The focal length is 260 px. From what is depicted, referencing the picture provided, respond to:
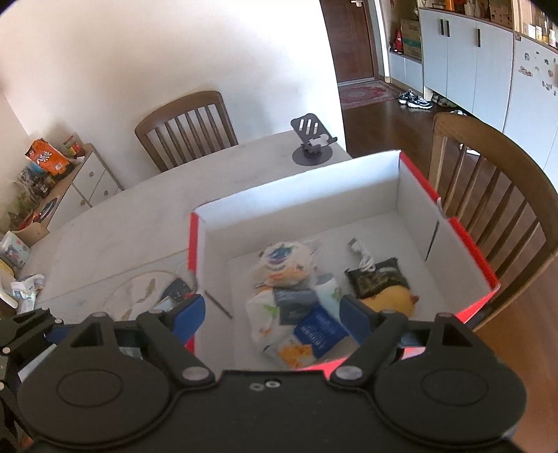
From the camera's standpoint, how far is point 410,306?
9.31 inches

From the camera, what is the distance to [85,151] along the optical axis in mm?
1007

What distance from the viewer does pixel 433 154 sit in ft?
1.869

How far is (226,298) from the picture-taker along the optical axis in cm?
32.4

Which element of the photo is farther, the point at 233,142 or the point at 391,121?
the point at 391,121

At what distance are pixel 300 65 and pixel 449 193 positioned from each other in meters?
0.854

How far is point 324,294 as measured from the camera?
253mm

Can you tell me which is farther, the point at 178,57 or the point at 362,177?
the point at 178,57

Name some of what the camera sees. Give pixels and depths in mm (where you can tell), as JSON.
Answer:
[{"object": "patterned mat", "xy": [140, 296], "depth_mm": 387}, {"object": "wooden chair", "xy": [495, 181]}]

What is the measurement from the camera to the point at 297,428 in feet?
0.131

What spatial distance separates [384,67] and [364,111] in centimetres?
84.4

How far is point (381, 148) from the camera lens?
161.9cm

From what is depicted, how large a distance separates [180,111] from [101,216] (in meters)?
0.666

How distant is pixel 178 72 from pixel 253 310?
109.3cm

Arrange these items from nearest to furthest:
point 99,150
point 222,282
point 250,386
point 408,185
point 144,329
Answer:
point 250,386 < point 144,329 < point 408,185 < point 222,282 < point 99,150

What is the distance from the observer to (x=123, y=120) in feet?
3.296

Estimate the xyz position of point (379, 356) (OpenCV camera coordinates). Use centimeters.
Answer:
(2.9, 3.2, 6.2)

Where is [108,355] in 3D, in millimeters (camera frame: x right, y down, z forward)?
(-44, 31, 55)
